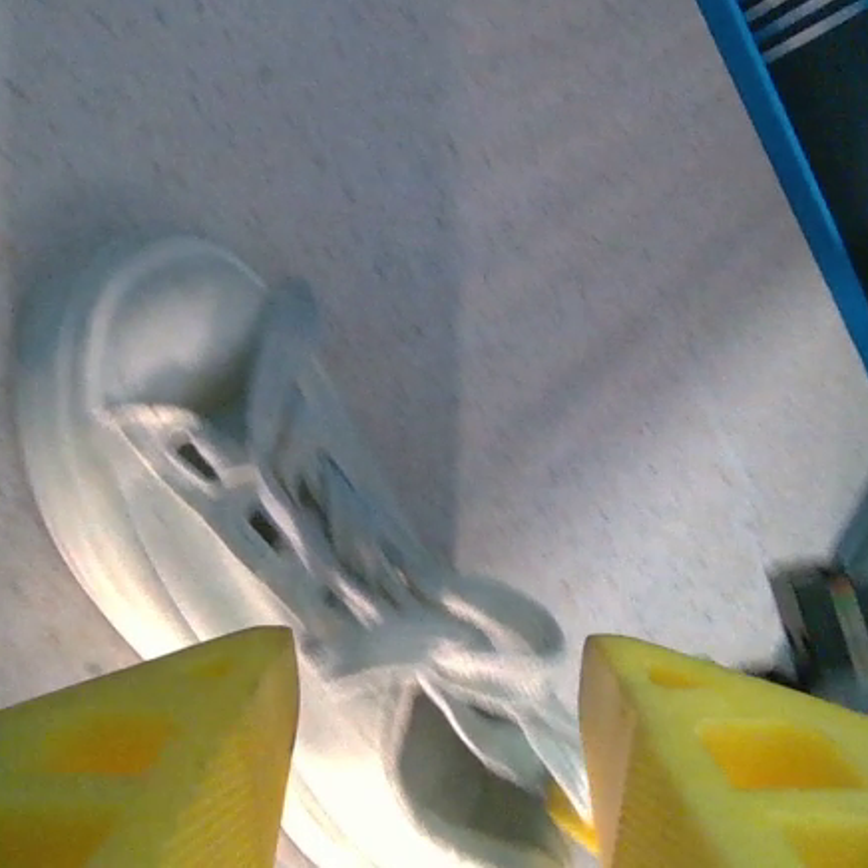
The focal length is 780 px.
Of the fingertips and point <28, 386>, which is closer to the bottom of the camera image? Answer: the fingertips
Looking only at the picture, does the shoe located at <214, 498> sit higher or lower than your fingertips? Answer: higher
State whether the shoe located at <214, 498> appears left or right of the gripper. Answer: left
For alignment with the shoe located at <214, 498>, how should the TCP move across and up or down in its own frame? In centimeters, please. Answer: left by 6.7 cm, then down by 6.0 cm
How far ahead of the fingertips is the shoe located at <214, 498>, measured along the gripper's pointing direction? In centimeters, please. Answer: approx. 12.1 cm
